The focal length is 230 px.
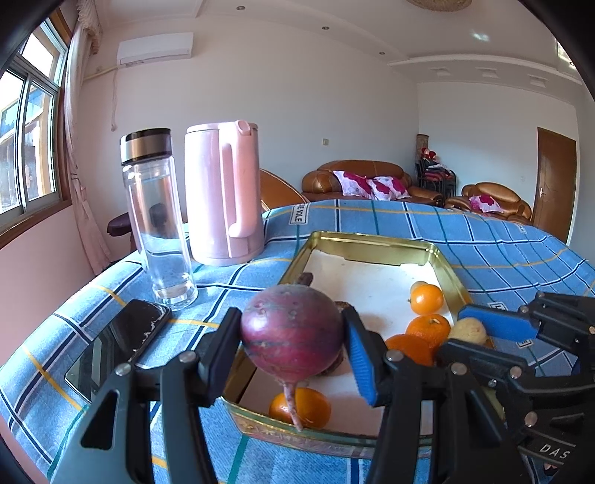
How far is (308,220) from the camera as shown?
440mm

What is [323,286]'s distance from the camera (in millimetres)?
287

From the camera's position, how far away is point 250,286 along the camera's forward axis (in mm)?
301

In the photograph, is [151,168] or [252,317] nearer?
[252,317]

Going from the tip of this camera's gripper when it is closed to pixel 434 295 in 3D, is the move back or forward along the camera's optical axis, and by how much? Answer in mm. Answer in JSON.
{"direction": "forward", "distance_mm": 80}

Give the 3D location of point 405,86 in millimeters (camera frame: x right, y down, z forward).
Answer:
(2230, -3263, 3095)

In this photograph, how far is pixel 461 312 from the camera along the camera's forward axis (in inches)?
4.34

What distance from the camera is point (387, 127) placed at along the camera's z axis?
3.202 meters

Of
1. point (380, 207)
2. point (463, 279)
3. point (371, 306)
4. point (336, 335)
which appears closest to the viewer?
point (336, 335)

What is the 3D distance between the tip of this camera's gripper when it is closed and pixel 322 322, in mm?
38

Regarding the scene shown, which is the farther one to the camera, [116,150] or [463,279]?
[116,150]

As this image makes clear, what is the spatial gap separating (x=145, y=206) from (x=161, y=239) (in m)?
0.043

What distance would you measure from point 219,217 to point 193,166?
0.301 feet

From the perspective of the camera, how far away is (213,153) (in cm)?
29.0

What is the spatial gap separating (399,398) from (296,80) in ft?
10.095

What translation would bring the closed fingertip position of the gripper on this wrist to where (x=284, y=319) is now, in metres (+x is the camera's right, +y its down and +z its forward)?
(-0.002, -0.007, -0.037)

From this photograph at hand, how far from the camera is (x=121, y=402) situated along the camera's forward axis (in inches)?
1.81

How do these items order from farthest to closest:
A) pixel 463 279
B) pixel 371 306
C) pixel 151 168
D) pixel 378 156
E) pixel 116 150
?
1. pixel 378 156
2. pixel 116 150
3. pixel 463 279
4. pixel 371 306
5. pixel 151 168

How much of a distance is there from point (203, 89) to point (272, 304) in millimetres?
2564

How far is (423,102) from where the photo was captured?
130.06 inches

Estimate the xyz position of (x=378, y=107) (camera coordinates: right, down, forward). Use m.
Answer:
(1.446, -2.418, 2.966)

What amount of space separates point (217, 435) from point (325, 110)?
322.3 cm

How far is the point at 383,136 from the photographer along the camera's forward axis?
3214 millimetres

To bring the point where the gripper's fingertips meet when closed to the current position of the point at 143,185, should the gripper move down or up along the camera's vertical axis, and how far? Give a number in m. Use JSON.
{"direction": "up", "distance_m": 0.109}

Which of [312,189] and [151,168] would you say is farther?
[312,189]

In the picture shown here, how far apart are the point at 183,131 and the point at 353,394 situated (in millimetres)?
2455

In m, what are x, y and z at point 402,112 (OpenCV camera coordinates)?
(2.105, -2.671, 3.275)
